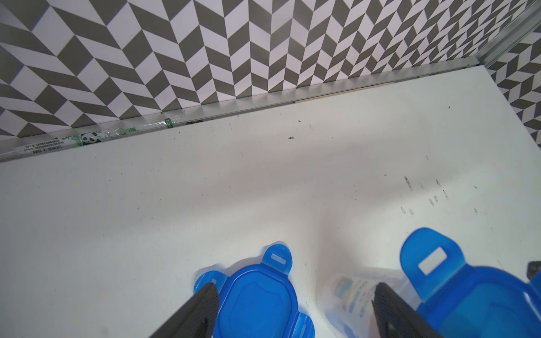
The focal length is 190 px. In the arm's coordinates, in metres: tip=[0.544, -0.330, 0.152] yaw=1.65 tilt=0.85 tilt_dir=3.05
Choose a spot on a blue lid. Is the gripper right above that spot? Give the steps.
Blue lid: at (258, 311)
Spot straight below the gripper: (266, 272)
Offset right in the picture ≈ -0.008 m
Offset up in the picture ≈ -0.034 m
Picture right, in the arm's axes = (cos(yaw), sin(yaw)) = (cos(1.65), sin(1.65)) = (-0.079, 0.997)
Picture up, in the arm's axes = (-sin(yaw), cos(yaw)) = (-0.997, -0.079)
Move = offset right × picture right + offset up × picture up = -0.008 × (-0.079, 0.997) + (-0.034) × (-0.997, -0.079) = (0.035, -0.005) m
Target = tip + move = (0.544, -0.330) + (0.035, -0.005) = (0.579, -0.335) m
Distance to move = √(0.035² + (-0.005)²) = 0.035 m
Lined up (within 0.02 m)? 0.035 ≥ 0.02, so no
